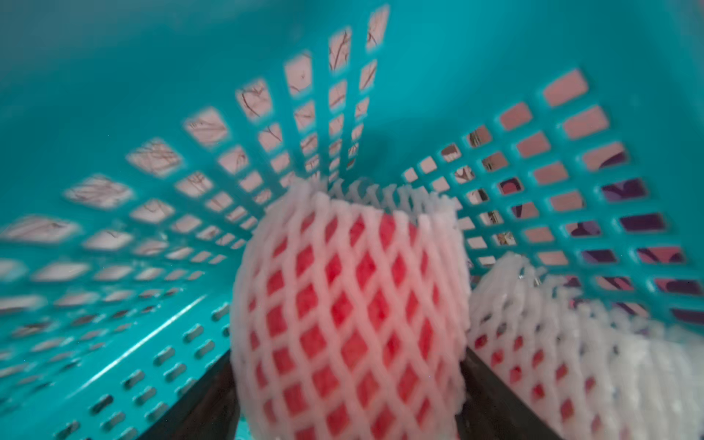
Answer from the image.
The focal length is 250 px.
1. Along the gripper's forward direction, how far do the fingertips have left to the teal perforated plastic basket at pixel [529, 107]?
0.7 in
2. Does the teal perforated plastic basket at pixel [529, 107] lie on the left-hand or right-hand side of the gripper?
Right
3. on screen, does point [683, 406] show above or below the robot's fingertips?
Below
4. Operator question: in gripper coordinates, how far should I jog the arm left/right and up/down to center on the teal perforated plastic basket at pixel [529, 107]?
2.1 in to the right, then 3.2 in up
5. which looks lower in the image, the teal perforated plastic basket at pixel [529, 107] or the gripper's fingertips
The gripper's fingertips
